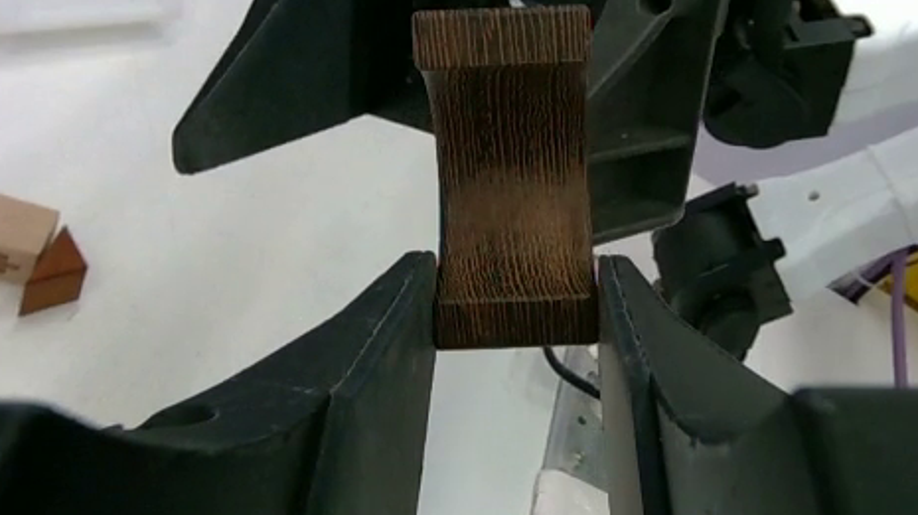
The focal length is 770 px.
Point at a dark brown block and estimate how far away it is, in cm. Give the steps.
Position in the image: (510, 178)
Edges: (500, 7), (509, 347)
Size in pixels = √((509 - 500)² + (347 - 7)²) = 340 px
Actual size ≈ 6.3 cm
Distance = focal length × actual size / size in pixels = 770 × 6.3 / 340 = 14.3 cm
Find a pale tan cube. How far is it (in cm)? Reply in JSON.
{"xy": [12, 237], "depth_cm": 36.8}
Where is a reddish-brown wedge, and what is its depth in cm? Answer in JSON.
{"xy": [56, 269], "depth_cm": 36.9}
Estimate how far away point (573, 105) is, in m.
0.143
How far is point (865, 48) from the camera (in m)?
0.342
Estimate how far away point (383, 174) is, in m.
0.589
